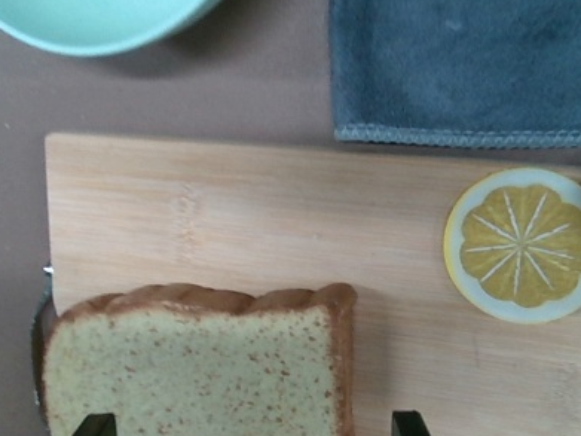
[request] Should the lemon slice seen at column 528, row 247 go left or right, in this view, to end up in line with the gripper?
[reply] left
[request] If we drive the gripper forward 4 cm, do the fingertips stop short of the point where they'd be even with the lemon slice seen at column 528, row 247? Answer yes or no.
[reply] Yes
